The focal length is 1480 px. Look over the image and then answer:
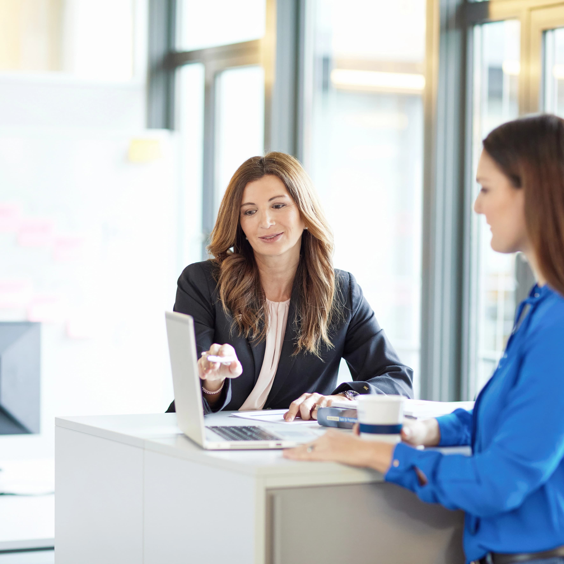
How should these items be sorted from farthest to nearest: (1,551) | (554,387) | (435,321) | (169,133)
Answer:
(169,133), (435,321), (1,551), (554,387)

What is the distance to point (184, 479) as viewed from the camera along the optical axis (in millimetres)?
2738

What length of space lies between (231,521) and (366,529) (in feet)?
0.88

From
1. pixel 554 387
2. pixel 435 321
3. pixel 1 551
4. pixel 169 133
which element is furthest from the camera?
pixel 169 133

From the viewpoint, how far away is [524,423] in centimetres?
222

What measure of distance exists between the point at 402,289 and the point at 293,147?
108 cm

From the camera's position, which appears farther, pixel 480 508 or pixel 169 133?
pixel 169 133

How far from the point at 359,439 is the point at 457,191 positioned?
4.12m

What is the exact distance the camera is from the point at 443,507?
2799 mm

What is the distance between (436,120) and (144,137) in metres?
1.79

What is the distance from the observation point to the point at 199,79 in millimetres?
8906

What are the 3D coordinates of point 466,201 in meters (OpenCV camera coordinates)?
(0.82, -0.36, 6.52)

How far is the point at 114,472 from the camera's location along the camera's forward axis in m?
3.08

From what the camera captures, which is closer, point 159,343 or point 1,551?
point 1,551

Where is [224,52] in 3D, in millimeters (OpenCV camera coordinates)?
(-332, -1314, 8453)

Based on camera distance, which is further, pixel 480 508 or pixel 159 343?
pixel 159 343

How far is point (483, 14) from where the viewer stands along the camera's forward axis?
20.8 feet

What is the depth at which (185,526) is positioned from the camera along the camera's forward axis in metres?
2.75

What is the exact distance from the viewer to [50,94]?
27.6 ft

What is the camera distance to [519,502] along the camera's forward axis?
2260 mm

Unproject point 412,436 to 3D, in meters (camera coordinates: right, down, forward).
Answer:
(0.24, 0.29, 2.77)

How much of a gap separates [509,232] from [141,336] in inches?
202

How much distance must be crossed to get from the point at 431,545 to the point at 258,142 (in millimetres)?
5680
